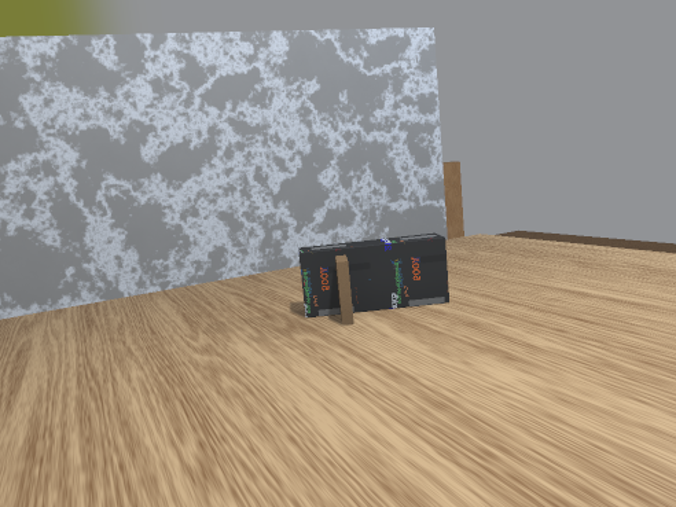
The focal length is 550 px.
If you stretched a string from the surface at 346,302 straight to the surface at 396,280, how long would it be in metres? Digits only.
0.08
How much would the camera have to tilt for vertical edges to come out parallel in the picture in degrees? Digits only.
9
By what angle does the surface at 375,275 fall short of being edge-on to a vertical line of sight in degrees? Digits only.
0
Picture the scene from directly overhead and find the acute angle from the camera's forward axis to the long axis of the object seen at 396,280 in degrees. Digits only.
86
